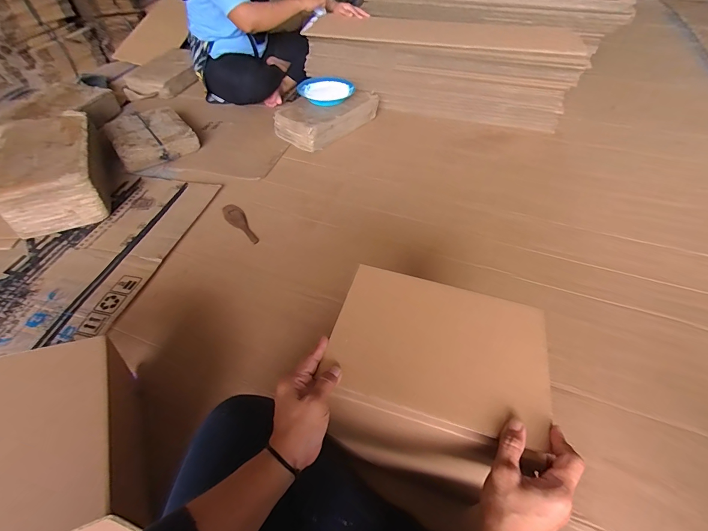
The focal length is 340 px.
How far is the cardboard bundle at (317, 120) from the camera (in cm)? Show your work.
Opposite edges: (273, 128), (376, 115)
Real size: about 40.2 cm
Size in the image = sqrt((376 - 273)^2 + (128 - 115)^2) = 104 px
Distance from the camera = focal length * real size / size in the image = 340 * 40.2 / 104 = 131.4 cm
